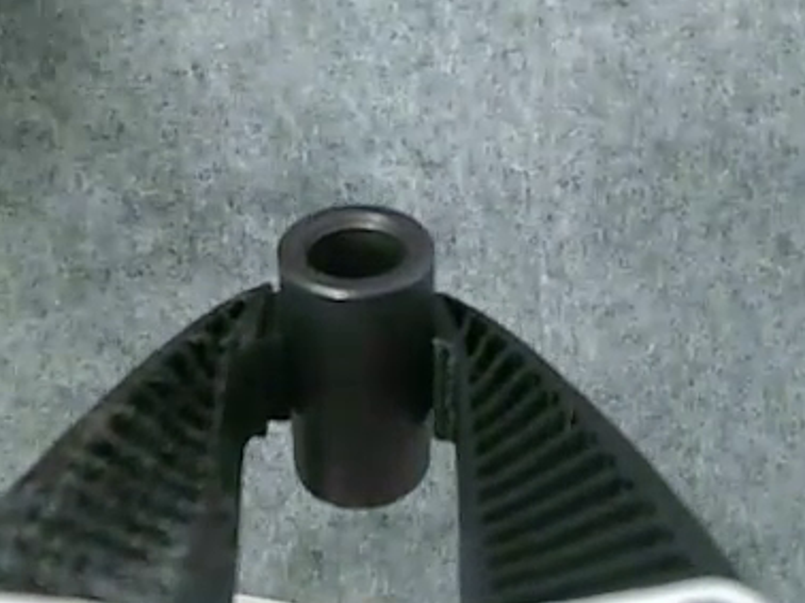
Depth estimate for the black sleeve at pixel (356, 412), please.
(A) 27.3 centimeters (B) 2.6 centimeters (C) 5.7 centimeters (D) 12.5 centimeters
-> D
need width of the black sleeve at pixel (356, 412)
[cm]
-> 1.8 centimeters
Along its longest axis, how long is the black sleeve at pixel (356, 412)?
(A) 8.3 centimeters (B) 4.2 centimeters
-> B
